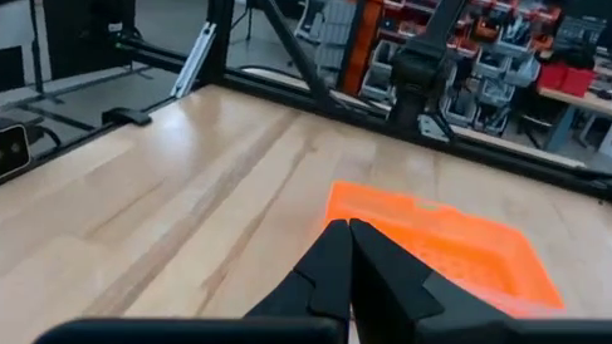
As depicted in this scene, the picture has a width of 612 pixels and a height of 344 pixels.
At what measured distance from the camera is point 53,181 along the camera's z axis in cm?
39.4

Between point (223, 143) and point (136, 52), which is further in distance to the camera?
point (136, 52)

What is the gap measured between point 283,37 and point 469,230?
1.430 ft

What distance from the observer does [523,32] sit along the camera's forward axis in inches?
74.61

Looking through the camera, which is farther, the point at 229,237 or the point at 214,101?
the point at 214,101

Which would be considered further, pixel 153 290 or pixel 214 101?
pixel 214 101

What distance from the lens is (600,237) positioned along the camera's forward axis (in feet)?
1.758

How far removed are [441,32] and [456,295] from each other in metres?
0.664

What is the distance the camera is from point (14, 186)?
0.375 meters

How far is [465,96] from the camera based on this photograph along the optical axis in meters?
2.126

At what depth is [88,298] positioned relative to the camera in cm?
28.7

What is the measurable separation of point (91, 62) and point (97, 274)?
2.878 meters

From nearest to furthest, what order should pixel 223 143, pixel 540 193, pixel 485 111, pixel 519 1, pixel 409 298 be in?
pixel 409 298
pixel 223 143
pixel 540 193
pixel 519 1
pixel 485 111

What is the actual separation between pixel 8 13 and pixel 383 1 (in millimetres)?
2002

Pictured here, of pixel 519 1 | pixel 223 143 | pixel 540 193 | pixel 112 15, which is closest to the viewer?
pixel 223 143

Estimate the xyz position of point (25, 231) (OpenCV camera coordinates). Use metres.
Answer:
(-0.227, 0.048, 0.328)

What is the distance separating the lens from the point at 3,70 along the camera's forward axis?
2.205 metres

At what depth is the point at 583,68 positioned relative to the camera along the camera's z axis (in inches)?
81.05

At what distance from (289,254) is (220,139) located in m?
0.235

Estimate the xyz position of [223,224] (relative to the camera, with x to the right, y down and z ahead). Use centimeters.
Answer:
(-8.0, 5.0, 39.2)

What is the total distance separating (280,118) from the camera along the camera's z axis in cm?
66.7

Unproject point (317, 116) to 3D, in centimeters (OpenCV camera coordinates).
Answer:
(2.0, -9.9, 71.6)

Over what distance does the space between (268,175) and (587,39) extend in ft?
11.903
